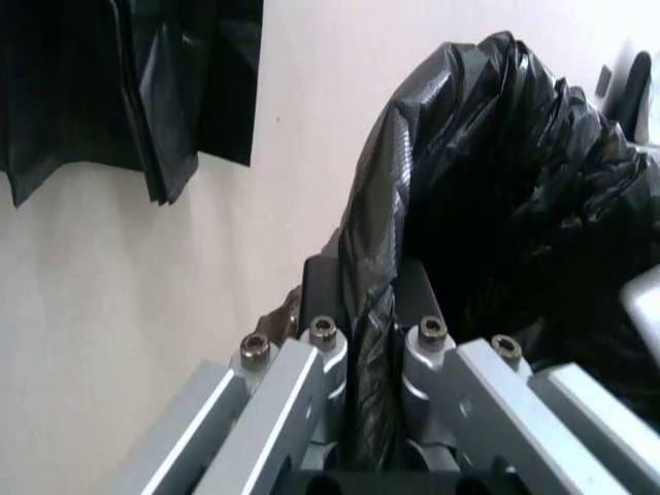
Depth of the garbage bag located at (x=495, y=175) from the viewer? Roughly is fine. 17 cm
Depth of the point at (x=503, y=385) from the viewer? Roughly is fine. 7 cm
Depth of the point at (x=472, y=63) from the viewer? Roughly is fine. 14 cm
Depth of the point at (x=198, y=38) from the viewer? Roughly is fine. 33 cm
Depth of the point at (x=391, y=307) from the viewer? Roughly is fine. 10 cm
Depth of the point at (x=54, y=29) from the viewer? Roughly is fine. 27 cm
